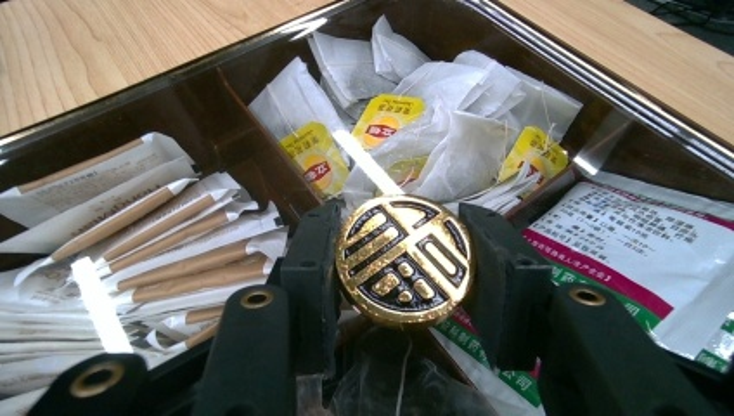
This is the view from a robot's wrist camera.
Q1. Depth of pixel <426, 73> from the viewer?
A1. 0.175 meters

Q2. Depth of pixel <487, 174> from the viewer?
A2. 0.156 meters

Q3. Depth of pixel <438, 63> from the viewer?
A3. 0.177 meters

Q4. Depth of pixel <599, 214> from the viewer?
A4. 0.145 meters

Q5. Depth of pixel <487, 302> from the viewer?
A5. 0.081 meters

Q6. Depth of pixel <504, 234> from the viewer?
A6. 0.083 meters

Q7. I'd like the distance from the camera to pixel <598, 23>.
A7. 0.277 meters

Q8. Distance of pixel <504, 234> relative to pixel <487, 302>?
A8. 0.015 meters

